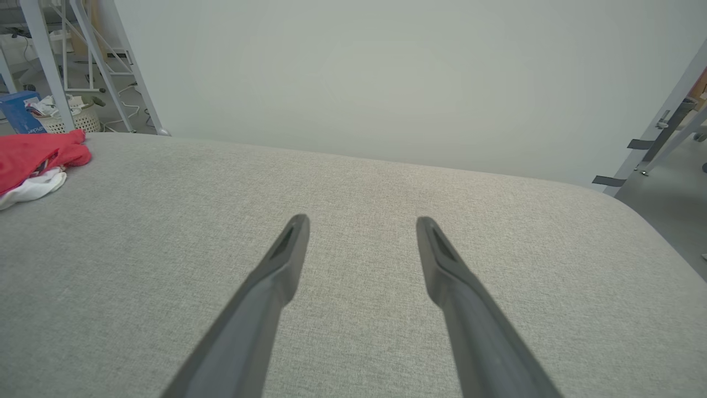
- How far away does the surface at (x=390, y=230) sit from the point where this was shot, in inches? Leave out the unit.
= 12.1
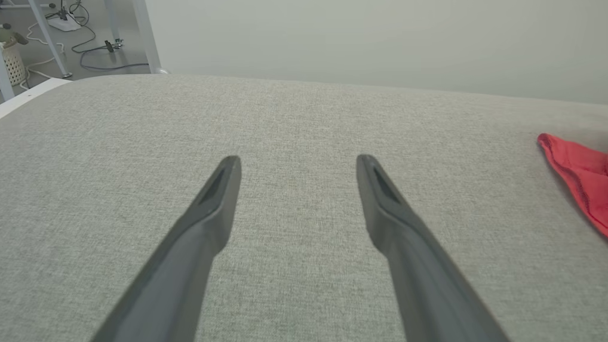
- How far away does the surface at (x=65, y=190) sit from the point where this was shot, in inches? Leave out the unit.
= 8.1
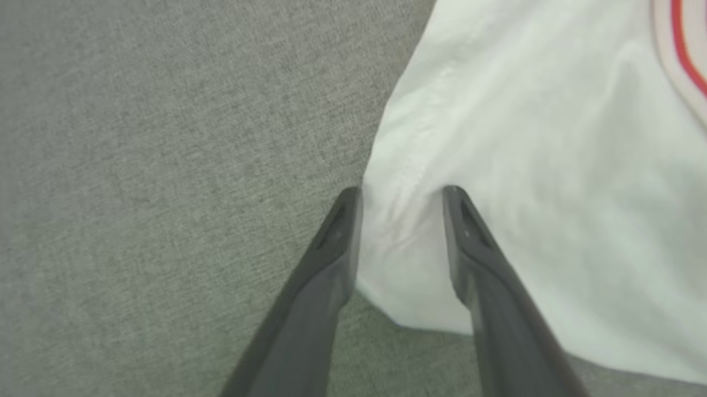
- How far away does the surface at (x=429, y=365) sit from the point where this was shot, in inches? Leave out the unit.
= 4.3
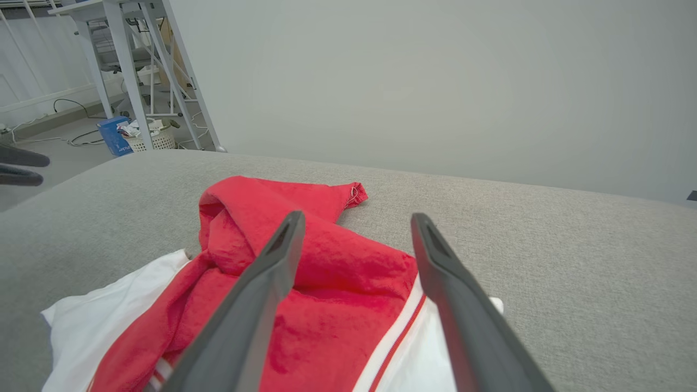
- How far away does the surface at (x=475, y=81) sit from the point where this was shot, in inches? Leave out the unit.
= 19.0
